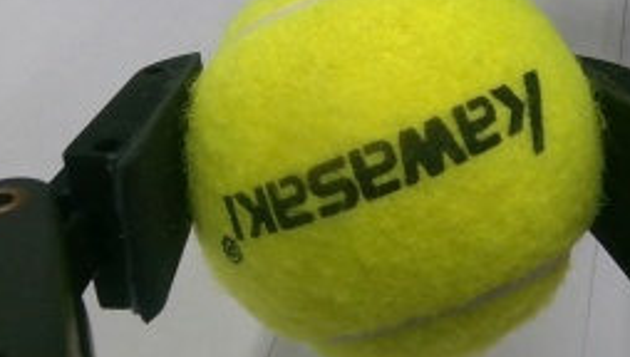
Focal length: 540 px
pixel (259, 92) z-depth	6.1 cm
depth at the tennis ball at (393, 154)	5.6 cm
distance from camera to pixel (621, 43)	25.5 cm
